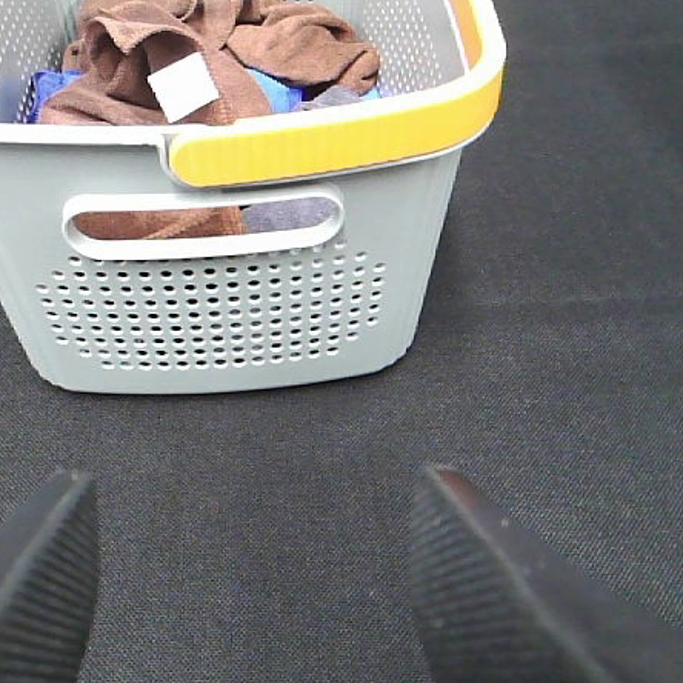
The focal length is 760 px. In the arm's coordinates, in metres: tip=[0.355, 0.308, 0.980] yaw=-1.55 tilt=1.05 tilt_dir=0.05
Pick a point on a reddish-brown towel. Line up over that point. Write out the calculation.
Reddish-brown towel: pixel (163, 59)
Spot straight below the gripper: below the image
Gap right in the image ~ -0.050 m
Gap up in the image ~ 0.326 m
Image right, in the arm's axes = (cos(yaw), sin(yaw)) = (cos(-1.55), sin(-1.55)) = (0.021, -1.000)
Image up, in the arm's axes = (-sin(yaw), cos(yaw)) = (1.000, 0.021)
Move = gap right * image right + gap up * image up = -0.050 * (0.021, -1.000) + 0.326 * (1.000, 0.021) = (0.325, 0.057) m
Goal = tip + move = (0.355, 0.308) + (0.325, 0.057) = (0.680, 0.365) m
Length of the move = sqrt(0.325**2 + 0.057**2) = 0.330 m
Lined up to begin with (within 0.02 m)? 0.330 >= 0.02, so no
